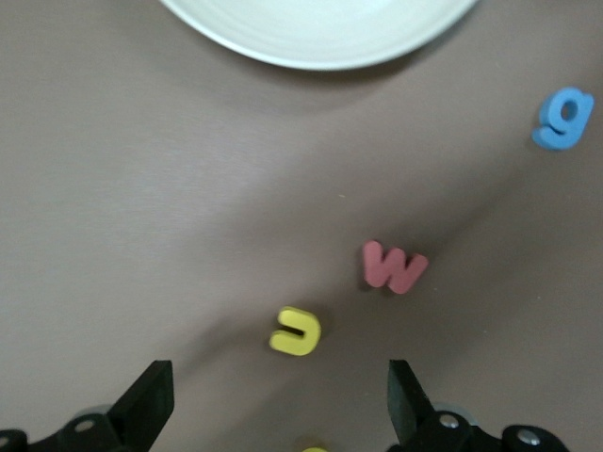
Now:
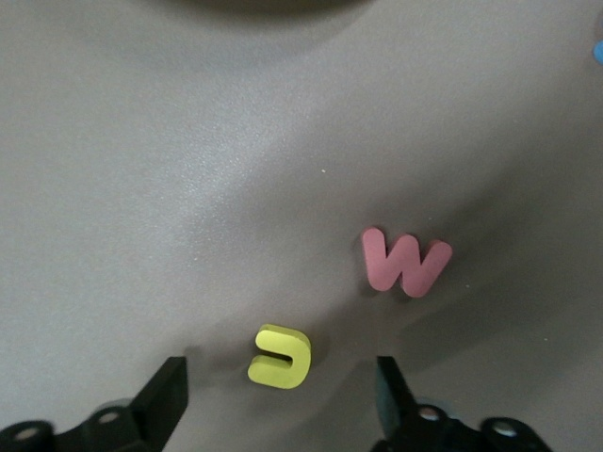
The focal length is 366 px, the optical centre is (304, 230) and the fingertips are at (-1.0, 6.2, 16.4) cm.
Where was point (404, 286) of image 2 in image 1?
[391, 285]
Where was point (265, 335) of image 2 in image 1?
[285, 314]
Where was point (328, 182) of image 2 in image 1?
[335, 203]
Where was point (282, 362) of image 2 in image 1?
[296, 336]
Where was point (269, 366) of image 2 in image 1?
[287, 338]
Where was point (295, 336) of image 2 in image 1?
[308, 316]
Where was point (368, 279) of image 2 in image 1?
[366, 278]
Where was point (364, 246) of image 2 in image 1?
[365, 253]
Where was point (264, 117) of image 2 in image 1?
[278, 154]
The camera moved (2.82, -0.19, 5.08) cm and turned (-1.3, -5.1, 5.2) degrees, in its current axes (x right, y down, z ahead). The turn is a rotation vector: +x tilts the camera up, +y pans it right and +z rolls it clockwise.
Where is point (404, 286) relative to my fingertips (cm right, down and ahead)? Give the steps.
Same point in image 1: (391, 285)
Lens distortion: small
Without the rotation = (391, 285) rotated by (1.3, 5.1, -5.2) degrees = (430, 268)
Parallax in x = 430 - 404 = 26 px
Pixels from centre = 430 - 304 = 126 px
Depth = (focal length * move right - pixels from centre * move ahead) / parallax = (366 * 2.82 - 126 * 5.08) / 26 = (1032.12 - 640.08) / 26 = 392.04 / 26 = 15.1 cm
Right of the camera = (x - centre x) * depth / focal length = (404 - 304) * 15.1 / 366 = 4.1 cm
Down from the camera = (y - centre y) * depth / focal length = (286 - 230) * 15.1 / 366 = 2.3 cm
Offset = (right, down, depth) - fingertips = (4.1, 2.3, 15.1) - (-1.0, 6.2, 16.4) = (5.1, -3.9, -1.3) cm
Would the fingertips close on that exact spot? no
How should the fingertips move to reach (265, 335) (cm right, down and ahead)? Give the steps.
Same point in image 1: (285, 314)
Lens distortion: small
Without the rotation = (285, 314) rotated by (1.3, 5.1, -5.2) degrees = (325, 305)
Parallax in x = 325 - 265 = 60 px
Pixels from centre = 325 - 304 = 21 px
Depth = (focal length * move right - pixels from centre * move ahead) / parallax = (366 * 2.82 - 21 * 5.08) / 60 = (1032.12 - 106.68) / 60 = 925.44 / 60 = 15.4 cm
Right of the camera = (x - centre x) * depth / focal length = (265 - 304) * 15.4 / 366 = -1.6 cm
Down from the camera = (y - centre y) * depth / focal length = (335 - 230) * 15.4 / 366 = 4.4 cm
Offset = (right, down, depth) - fingertips = (-1.6, 4.4, 15.4) - (-1.0, 6.2, 16.4) = (-0.6, -1.8, -1.0) cm
Would the fingertips close on that exact spot? no
